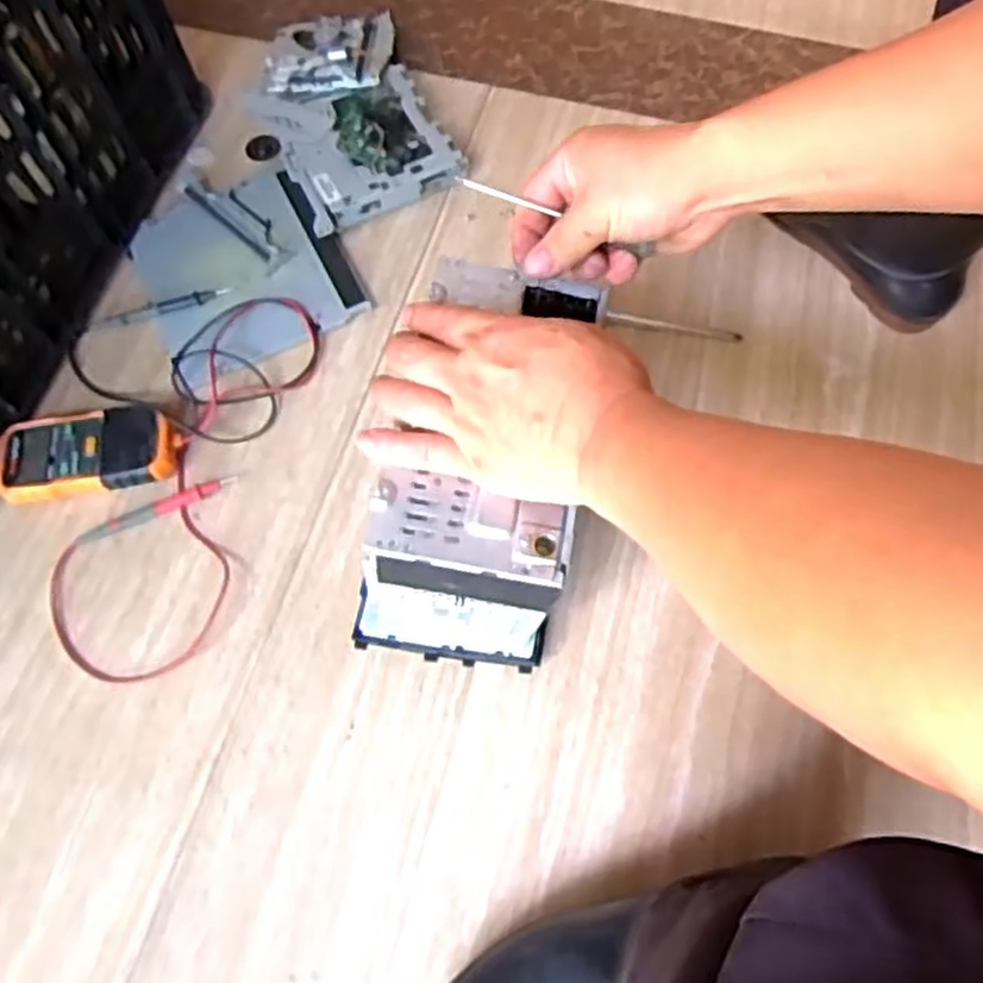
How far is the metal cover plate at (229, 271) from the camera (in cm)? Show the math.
Endpoints: (155, 323), (339, 236)
Actual span ≈ 17.0 cm
Span in the image = sqrt((339 - 155)^2 + (323 - 236)^2) = 204 px
Focal length ≈ 850 px
Depth = focal length * actual span / span in the image = 850 * 17.0 / 204 = 70.8 cm
